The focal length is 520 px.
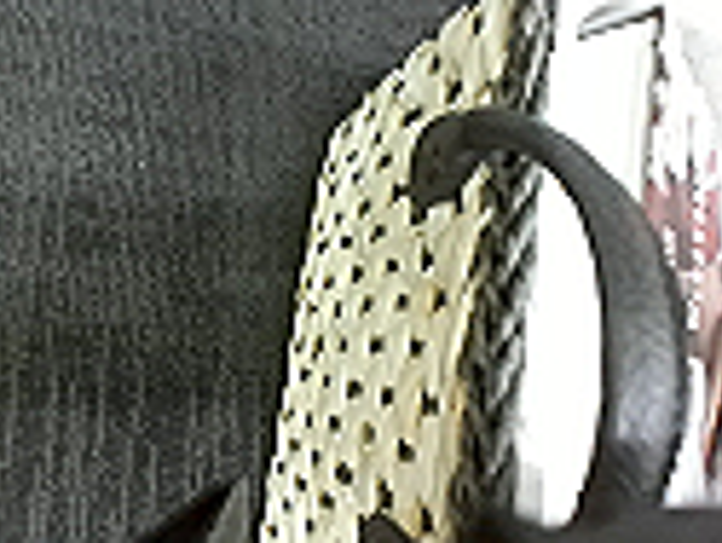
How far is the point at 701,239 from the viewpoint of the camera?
0.662 ft

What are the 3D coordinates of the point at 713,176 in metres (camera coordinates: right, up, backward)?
(0.143, 0.039, -0.226)

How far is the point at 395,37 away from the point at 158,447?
0.287 m

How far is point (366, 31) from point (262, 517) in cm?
29.5

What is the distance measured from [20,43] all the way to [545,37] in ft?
0.814

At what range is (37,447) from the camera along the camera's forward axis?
0.226m

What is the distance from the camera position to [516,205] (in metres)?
0.146

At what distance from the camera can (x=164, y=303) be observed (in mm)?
260

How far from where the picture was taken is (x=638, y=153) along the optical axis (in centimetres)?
15.6

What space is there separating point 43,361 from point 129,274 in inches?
2.27

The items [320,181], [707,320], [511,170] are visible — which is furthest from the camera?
[320,181]

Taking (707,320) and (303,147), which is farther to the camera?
(303,147)

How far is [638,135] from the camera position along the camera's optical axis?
15.7 centimetres

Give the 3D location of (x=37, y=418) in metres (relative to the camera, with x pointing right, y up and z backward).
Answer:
(-0.152, -0.069, -0.228)

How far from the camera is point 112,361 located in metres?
0.245

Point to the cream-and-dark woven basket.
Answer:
(412, 332)

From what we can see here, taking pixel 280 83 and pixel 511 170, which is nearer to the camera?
pixel 511 170

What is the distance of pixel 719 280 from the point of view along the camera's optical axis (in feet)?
0.742
